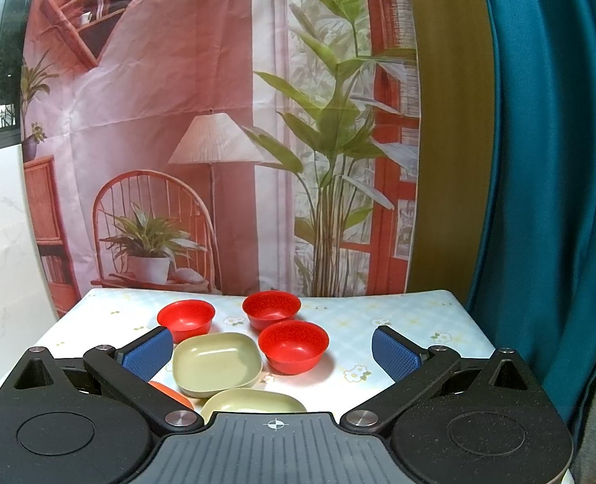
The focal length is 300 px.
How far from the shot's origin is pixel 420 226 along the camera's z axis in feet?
2.42

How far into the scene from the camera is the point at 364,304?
0.71m

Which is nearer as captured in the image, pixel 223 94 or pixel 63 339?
pixel 63 339

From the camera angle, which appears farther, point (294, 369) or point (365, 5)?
point (365, 5)

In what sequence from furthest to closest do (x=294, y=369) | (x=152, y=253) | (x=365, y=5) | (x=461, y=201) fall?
(x=152, y=253)
(x=461, y=201)
(x=365, y=5)
(x=294, y=369)

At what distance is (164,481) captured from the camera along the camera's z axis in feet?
0.12

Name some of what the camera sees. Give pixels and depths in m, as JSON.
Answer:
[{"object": "table", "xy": [410, 318], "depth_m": 0.641}, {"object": "printed backdrop", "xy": [221, 133], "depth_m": 0.702}]

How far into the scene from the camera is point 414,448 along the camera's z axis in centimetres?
4.5

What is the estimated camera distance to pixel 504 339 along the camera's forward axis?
0.53 meters

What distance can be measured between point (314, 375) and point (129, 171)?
698 millimetres

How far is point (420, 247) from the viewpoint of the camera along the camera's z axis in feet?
2.48

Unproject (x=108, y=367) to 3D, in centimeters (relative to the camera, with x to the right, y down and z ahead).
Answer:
(-5.1, 3.4, 6.8)

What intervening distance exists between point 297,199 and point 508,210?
0.52 metres

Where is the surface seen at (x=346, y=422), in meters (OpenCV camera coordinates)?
(0.010, 0.036, 0.055)

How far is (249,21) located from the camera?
23.72 inches

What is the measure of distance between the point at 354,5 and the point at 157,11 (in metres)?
0.51

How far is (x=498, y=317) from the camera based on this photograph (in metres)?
0.58

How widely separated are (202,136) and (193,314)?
0.42 m
